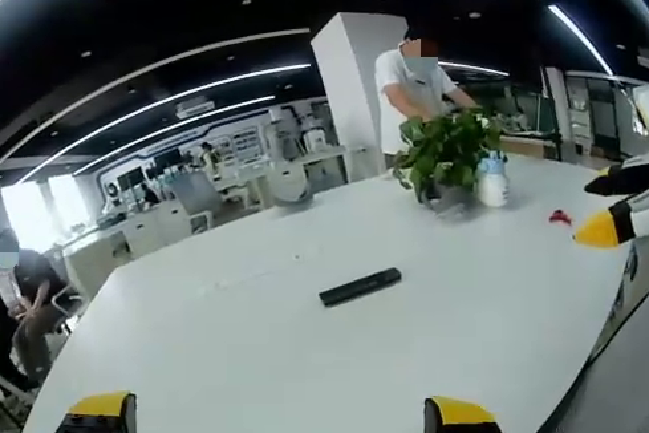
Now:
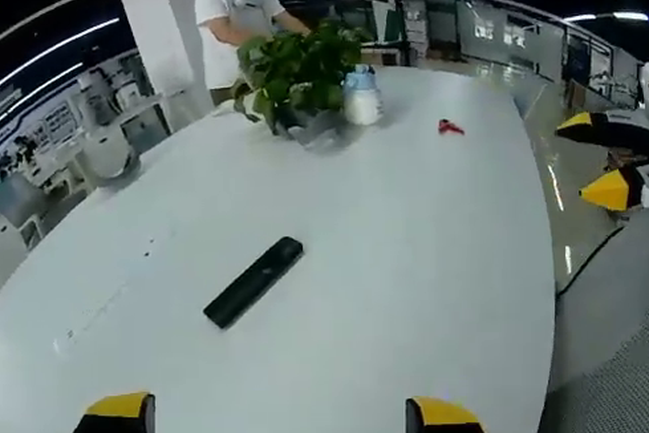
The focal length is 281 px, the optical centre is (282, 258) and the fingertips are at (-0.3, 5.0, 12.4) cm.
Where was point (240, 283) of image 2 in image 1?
[350, 285]
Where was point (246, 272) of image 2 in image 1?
[357, 281]
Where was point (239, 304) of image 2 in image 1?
[344, 296]
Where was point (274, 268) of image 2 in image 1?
[377, 283]
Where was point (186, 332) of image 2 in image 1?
[299, 305]
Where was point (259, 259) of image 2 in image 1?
[369, 276]
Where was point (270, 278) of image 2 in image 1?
[372, 288]
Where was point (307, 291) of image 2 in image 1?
[392, 302]
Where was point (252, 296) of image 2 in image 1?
[355, 294]
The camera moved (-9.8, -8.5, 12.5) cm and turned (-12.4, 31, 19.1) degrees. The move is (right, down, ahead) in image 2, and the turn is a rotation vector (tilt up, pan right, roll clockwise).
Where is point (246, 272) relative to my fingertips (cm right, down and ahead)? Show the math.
In image 1: (357, 281)
Lens distortion: small
Corrected for the turn = (357, 281) rotated by (12.4, -31, -19.1) degrees = (196, 219)
Disparity in y = 219 - 272 = -53 px
Pixels from centre = 219 - 258 = -39 px
Depth = (focal length * move down - pixels from centre * move ahead) / disparity = (281 * (-8.5) - (-39) * 12.5) / (-53) = (-2388.5 - (-487.5)) / (-53) = -1901 / (-53) = 35.9 cm
Right of the camera = (x - centre x) * depth / focal length = (246 - 282) * 35.9 / 281 = -4.6 cm
Down from the camera = (y - centre y) * depth / focal length = (272 - 258) * 35.9 / 281 = 1.8 cm
From the fingertips = (right, down, depth) - fingertips = (-4.6, 1.8, 35.9) - (-0.3, 5.0, 12.4) = (-4.3, -3.2, 23.5) cm
Would the fingertips close on that exact spot? no
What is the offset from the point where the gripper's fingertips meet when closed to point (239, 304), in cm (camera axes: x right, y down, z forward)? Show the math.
In image 1: (344, 296)
Lens distortion: small
Corrected for the turn = (344, 296) rotated by (12.4, -31, -19.1) degrees = (189, 238)
Disparity in y = 238 - 304 = -66 px
Pixels from centre = 238 - 258 = -20 px
Depth = (focal length * move down - pixels from centre * move ahead) / disparity = (281 * (-8.5) - (-20) * 12.5) / (-66) = (-2388.5 - (-250)) / (-66) = -2138.5 / (-66) = 32.4 cm
Right of the camera = (x - centre x) * depth / focal length = (239 - 282) * 32.4 / 281 = -5.0 cm
Down from the camera = (y - centre y) * depth / focal length = (304 - 258) * 32.4 / 281 = 5.3 cm
From the fingertips = (right, down, depth) - fingertips = (-5.0, 5.3, 32.4) - (-0.3, 5.0, 12.4) = (-4.7, 0.3, 20.0) cm
Would the fingertips close on that exact spot? no
